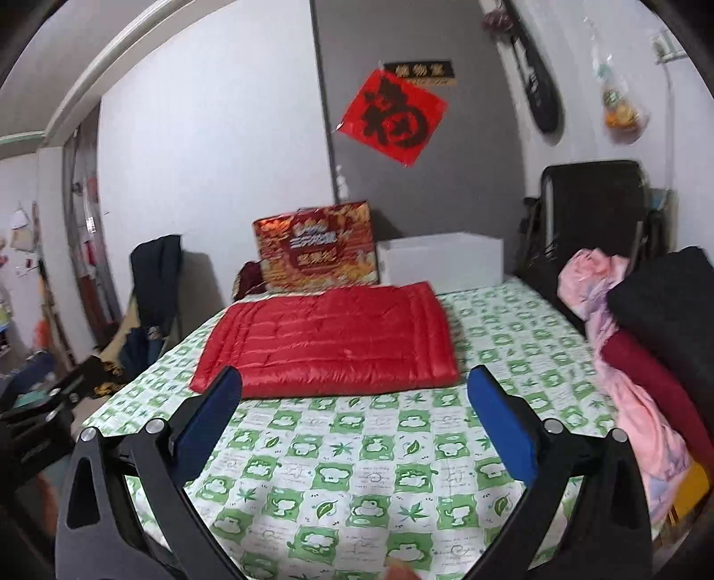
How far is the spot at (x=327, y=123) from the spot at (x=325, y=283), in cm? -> About 60 centimetres.
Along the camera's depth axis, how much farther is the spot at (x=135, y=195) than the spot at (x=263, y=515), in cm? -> About 87 centimetres.
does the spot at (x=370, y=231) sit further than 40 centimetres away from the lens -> Yep.
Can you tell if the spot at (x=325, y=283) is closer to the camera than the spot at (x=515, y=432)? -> Nope.
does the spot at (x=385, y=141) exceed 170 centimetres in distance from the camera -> Nope.
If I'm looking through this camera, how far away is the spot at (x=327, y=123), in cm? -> About 89 centimetres.
